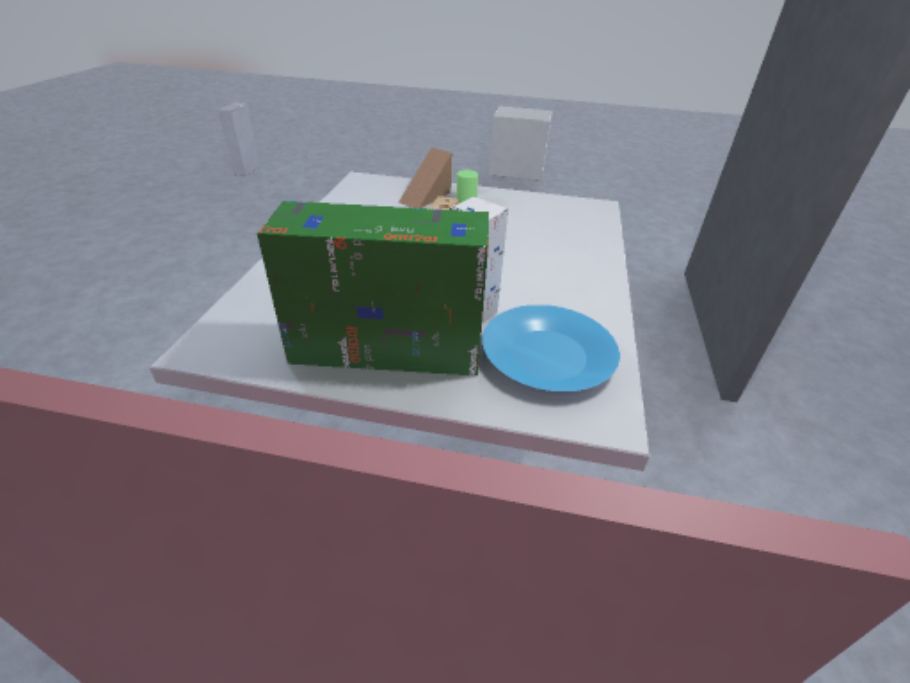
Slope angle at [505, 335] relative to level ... 24 deg
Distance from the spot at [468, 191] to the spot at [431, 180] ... 3 in
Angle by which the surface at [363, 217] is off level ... 0 deg
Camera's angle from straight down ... 51 deg
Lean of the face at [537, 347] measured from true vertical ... 90 deg
